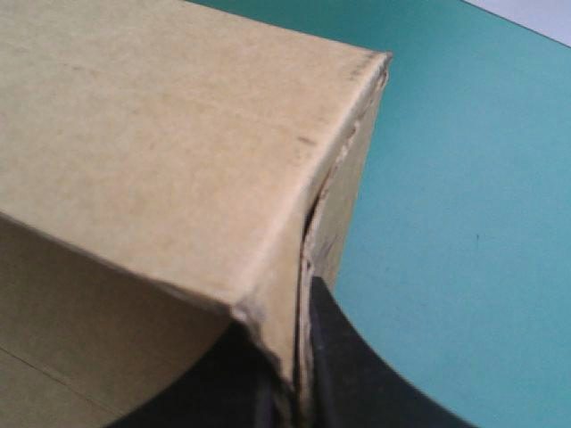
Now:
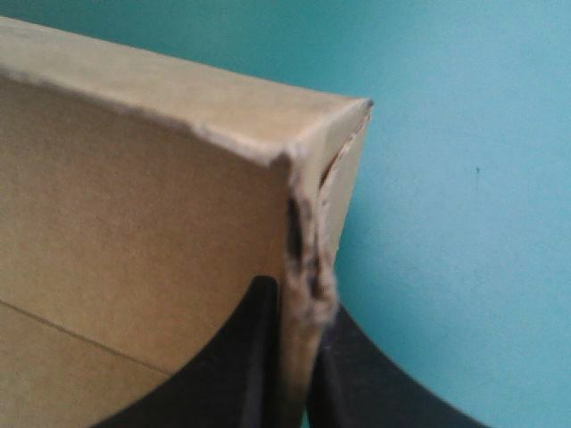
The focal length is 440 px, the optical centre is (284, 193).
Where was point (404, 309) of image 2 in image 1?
[411, 352]
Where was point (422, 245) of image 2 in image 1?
[428, 301]
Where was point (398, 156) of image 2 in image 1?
[413, 229]
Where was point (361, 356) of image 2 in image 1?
on the gripper
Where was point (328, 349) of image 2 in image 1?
on the gripper
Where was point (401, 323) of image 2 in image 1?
[408, 363]
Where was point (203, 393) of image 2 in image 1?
on the gripper
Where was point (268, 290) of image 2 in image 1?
on the gripper
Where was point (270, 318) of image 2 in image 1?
on the gripper
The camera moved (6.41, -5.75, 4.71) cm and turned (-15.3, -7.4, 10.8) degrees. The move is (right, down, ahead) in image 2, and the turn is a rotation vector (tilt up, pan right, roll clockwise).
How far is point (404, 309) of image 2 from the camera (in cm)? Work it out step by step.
Same point in image 1: (411, 352)
Lens distortion: small
Corrected for the turn = (411, 352) rotated by (15.3, 7.4, -10.8) degrees = (484, 202)
Parallax in y = 202 - 309 = -107 px
Pixels from centre = 202 - 193 = 9 px
Depth = (focal length * move down - pixels from centre * move ahead) / parallax = (440 * (-5.75) - 9 * 4.71) / (-107) = (-2530 - 42.39) / (-107) = -2572.39 / (-107) = 24.0 cm
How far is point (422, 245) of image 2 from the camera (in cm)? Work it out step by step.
Same point in image 1: (428, 301)
Lens distortion: small
Corrected for the turn = (428, 301) rotated by (15.3, 7.4, -10.8) degrees = (498, 149)
Parallax in y = 149 - 245 = -96 px
Pixels from centre = 149 - 193 = -44 px
Depth = (focal length * move down - pixels from centre * move ahead) / parallax = (440 * (-5.75) - (-44) * 4.71) / (-96) = (-2530 - (-207.24)) / (-96) = -2322.76 / (-96) = 24.2 cm
